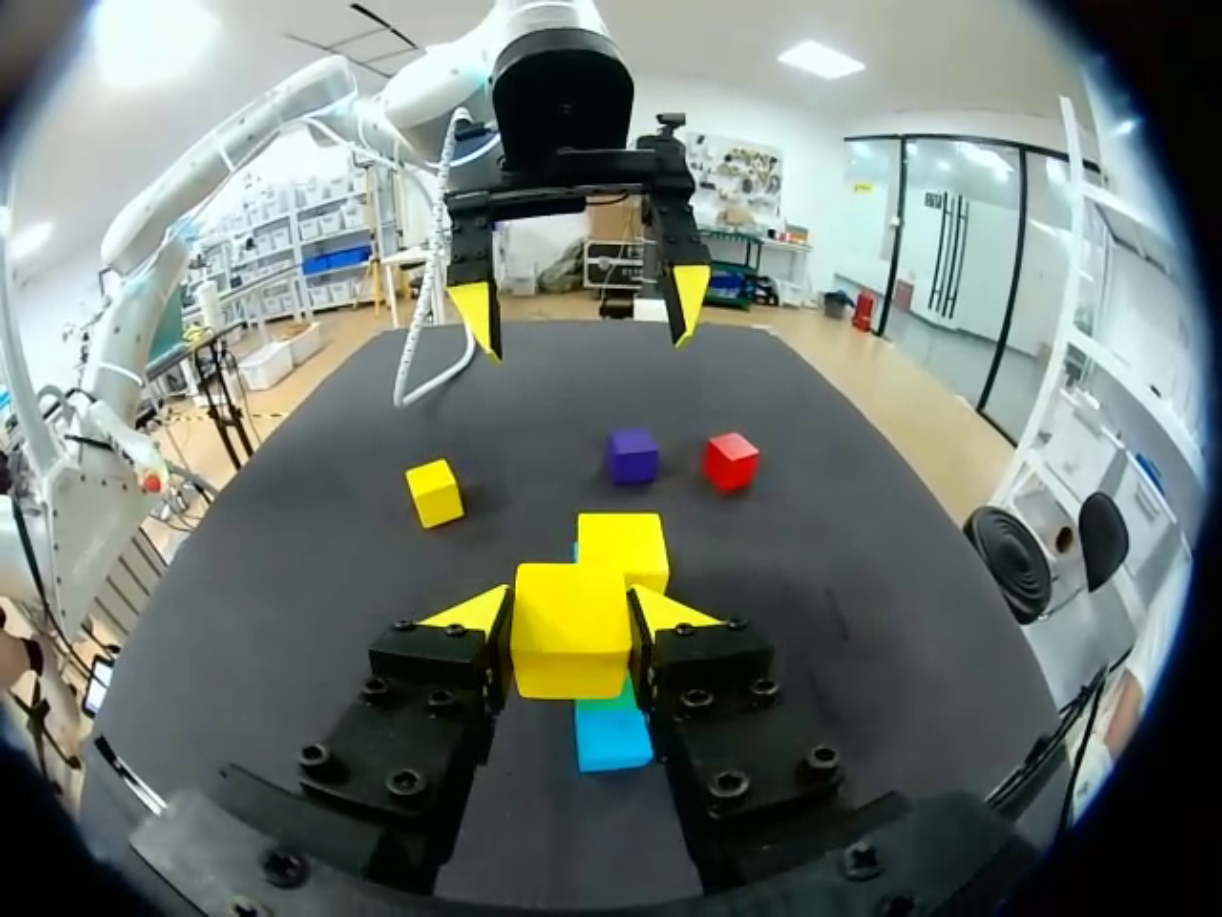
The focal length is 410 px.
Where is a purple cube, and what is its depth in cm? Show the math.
Pixel: (631, 447)
Endpoints: (633, 430), (633, 484)
Size in the image = 484 − 430 = 54 px
True size ≈ 4.0 cm
Distance from the camera = focal length × true size ÷ size in the image = 410 × 4.0 ÷ 54 = 30.4 cm
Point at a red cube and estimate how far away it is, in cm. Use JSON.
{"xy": [732, 459], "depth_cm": 27.8}
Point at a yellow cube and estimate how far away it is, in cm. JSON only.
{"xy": [569, 640], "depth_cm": 8.8}
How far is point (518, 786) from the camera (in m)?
0.12
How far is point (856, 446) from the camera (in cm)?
34.2
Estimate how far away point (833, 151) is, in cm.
306.7
